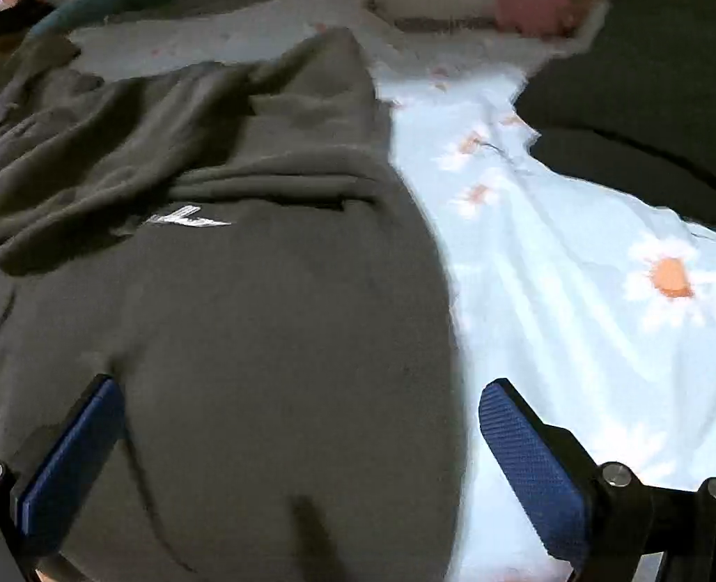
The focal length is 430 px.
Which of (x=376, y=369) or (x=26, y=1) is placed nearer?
(x=376, y=369)

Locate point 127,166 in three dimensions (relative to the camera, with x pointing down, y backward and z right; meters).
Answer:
(-0.092, -0.268, -0.168)

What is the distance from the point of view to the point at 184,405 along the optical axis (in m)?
0.170

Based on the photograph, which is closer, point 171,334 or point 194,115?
point 171,334

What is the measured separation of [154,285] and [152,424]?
8.1cm

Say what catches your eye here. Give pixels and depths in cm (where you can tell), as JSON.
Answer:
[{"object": "large grey zip hoodie", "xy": [165, 338], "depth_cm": 19.1}, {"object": "dark folded garment", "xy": [708, 108]}, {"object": "pale blue daisy sheet", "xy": [618, 303]}]

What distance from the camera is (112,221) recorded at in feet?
0.785

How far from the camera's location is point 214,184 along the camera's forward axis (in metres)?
0.241

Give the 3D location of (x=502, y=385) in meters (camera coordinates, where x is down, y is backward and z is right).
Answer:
(0.025, -0.106, 0.039)

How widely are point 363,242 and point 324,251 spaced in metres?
0.020

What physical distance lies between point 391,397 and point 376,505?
0.142 feet

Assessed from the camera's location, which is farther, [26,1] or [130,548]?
[26,1]

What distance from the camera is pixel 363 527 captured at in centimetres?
13.3

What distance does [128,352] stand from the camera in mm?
189

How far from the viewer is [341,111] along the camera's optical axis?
0.946 feet

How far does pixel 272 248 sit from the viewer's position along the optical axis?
21.4 cm

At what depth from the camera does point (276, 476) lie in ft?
0.486

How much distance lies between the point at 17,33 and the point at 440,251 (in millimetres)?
1504
